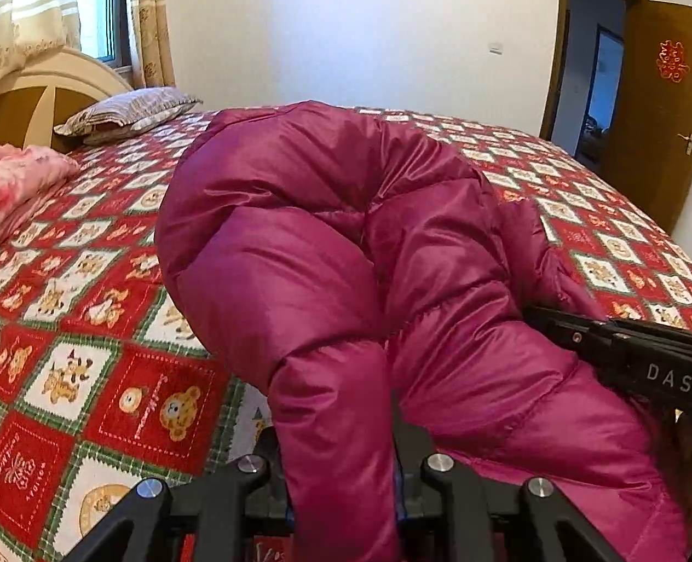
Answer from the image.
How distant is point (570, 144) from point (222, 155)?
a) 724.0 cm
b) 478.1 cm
b

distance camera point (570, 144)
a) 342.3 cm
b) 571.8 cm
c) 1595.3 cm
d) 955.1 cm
a

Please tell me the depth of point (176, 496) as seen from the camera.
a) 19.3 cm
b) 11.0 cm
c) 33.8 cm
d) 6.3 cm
d

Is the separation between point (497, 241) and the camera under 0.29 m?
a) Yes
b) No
a

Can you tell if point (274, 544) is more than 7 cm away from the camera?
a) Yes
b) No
a

